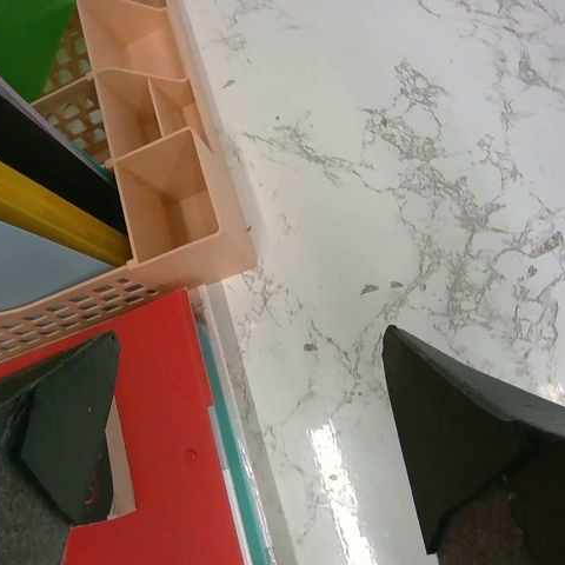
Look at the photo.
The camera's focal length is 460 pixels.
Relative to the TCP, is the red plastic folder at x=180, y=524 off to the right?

no

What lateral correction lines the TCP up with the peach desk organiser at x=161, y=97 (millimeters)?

74 left

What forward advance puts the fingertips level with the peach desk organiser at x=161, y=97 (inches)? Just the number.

11.0

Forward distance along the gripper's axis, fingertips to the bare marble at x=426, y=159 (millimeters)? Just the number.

221

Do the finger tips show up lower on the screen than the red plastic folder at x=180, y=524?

no

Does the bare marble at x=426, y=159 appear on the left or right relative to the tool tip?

right

